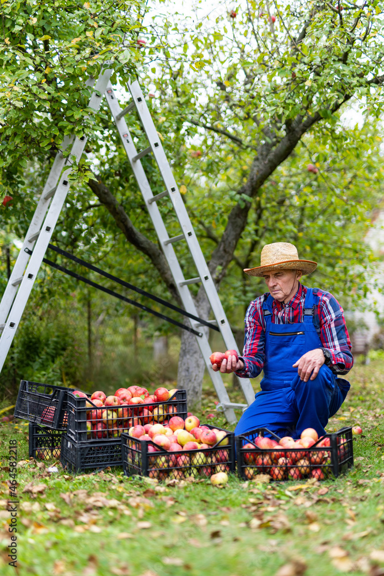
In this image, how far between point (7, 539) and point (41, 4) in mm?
3992

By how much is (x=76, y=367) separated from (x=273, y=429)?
15.1ft

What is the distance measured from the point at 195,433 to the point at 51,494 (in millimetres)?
900

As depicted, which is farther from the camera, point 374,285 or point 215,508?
point 374,285

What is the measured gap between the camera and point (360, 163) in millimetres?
7355

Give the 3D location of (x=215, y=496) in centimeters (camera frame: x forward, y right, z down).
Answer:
(268, 12, 107)

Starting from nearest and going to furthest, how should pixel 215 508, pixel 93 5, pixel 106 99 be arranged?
pixel 215 508
pixel 93 5
pixel 106 99

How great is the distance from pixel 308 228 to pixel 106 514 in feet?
21.0

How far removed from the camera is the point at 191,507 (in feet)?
8.12

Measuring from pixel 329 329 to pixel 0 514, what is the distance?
2.20 meters

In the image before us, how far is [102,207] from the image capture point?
6.44 metres

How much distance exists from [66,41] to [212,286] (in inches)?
92.4

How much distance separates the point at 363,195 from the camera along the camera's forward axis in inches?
353

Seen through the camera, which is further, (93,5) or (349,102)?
(349,102)

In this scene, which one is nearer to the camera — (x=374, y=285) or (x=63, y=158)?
(x=63, y=158)

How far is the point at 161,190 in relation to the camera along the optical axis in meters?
5.80

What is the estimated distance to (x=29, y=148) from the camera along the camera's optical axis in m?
4.49

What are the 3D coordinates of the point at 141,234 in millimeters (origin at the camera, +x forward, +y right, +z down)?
(6137, -595, -632)

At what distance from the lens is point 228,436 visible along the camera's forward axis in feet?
9.98

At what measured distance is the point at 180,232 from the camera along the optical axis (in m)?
7.20

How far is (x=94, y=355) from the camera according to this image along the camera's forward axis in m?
8.03

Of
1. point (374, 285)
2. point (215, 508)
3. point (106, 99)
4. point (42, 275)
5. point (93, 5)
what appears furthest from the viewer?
point (374, 285)

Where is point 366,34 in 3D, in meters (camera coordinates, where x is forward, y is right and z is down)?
(4.59, 1.53, -2.22)
